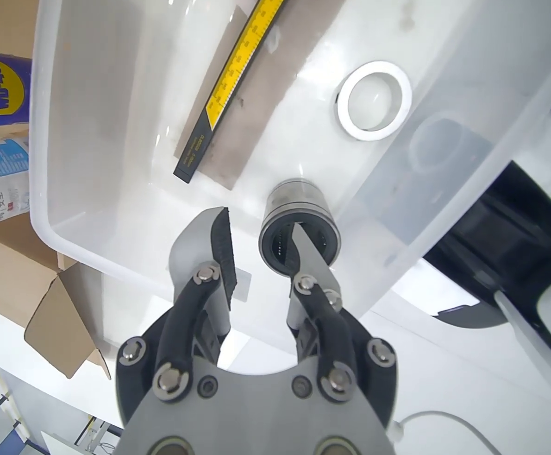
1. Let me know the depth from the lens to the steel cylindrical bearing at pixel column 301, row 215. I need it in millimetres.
128 mm
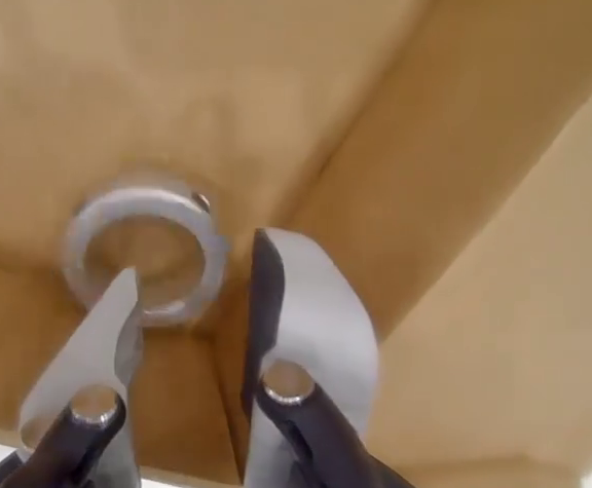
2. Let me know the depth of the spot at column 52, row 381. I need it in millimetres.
87 mm
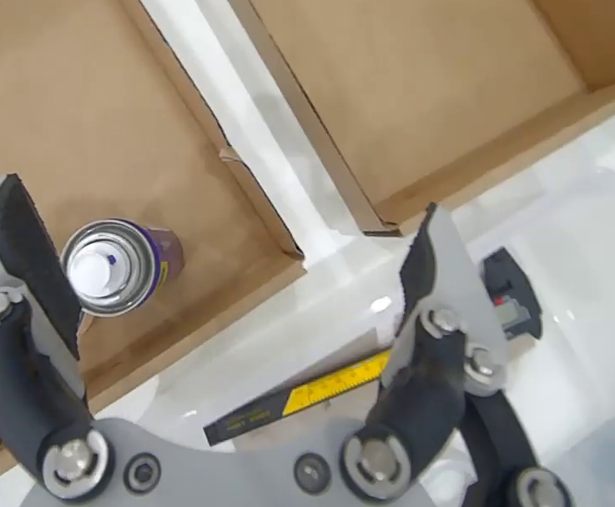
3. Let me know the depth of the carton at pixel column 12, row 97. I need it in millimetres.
236 mm
